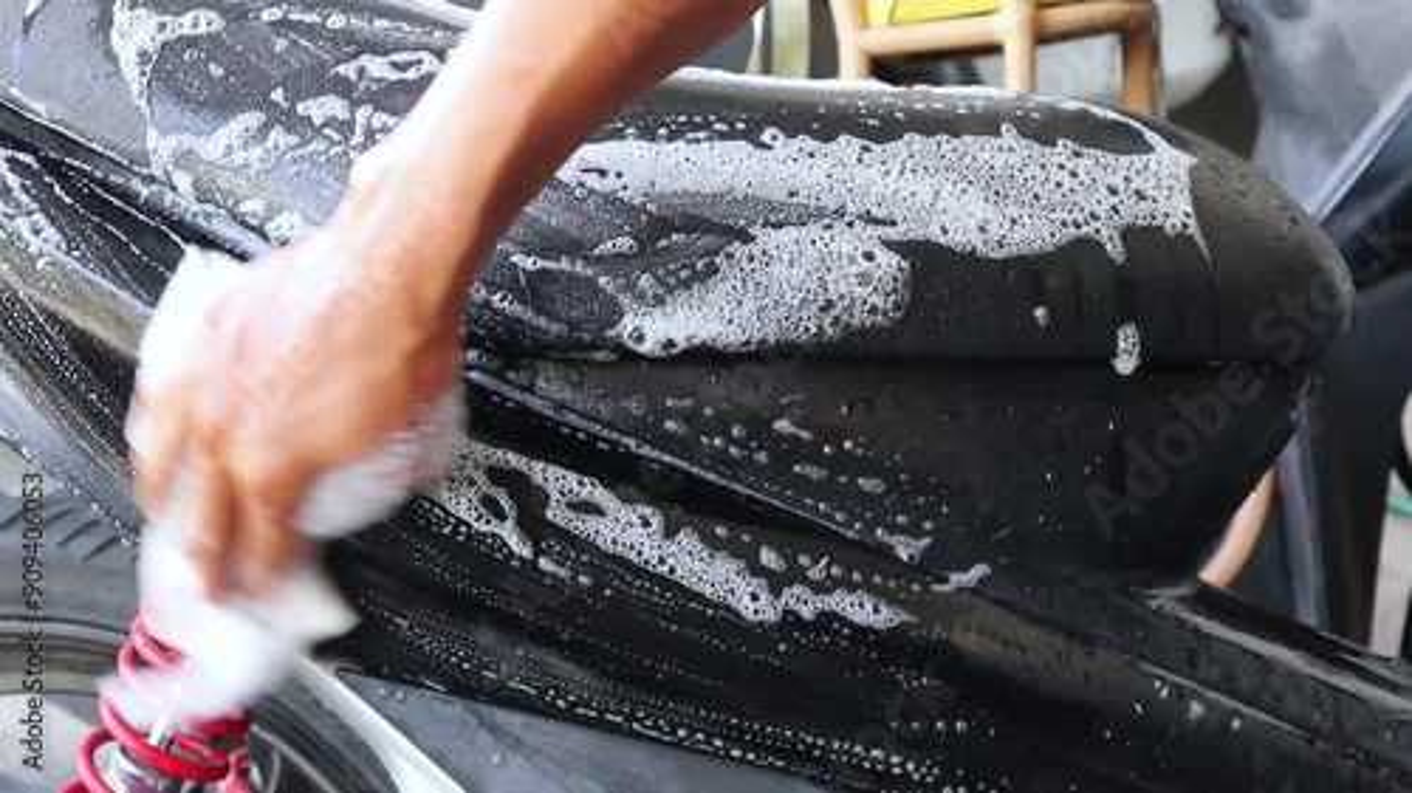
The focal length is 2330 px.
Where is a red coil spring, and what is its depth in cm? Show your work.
Location: (184, 746)
Edge pixels: (100, 701), (252, 791)
Size in the image = sqrt((252 - 100)**2 + (791 - 701)**2) = 177 px
Actual size ~ 7.3 cm
Distance = focal length * actual size / size in the image = 2330 * 7.3 / 177 = 96.1 cm
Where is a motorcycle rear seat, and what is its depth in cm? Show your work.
Location: (910, 235)
Edge pixels: (521, 227), (1334, 252)
Size in the image = sqrt((1334 - 521)**2 + (252 - 227)**2) = 813 px
Actual size ~ 34.4 cm
Distance = focal length * actual size / size in the image = 2330 * 34.4 / 813 = 98.6 cm
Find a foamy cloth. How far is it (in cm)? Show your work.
Location: (306, 594)
Edge pixels: (210, 718), (249, 266)
Size in the image = sqrt((249 - 210)**2 + (718 - 266)**2) = 454 px
Actual size ~ 16.6 cm
Distance = focal length * actual size / size in the image = 2330 * 16.6 / 454 = 85.2 cm
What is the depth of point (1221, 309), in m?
1.010
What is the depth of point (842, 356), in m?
0.970
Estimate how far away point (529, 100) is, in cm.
76.5
